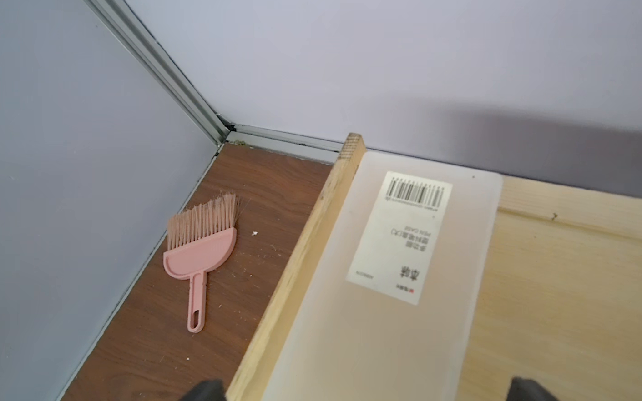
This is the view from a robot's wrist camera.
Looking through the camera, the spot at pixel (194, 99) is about 57.1 cm away.
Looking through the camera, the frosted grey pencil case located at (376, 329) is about 14.0 cm away.
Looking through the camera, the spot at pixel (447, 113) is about 33.9 cm away.
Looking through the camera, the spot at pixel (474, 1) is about 24.5 cm away.
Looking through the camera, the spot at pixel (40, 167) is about 44.6 cm away.
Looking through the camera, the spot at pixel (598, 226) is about 13.3 cm away.
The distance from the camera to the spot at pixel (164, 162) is 58.4 cm.
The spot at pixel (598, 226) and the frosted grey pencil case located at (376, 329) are 11.5 cm apart.
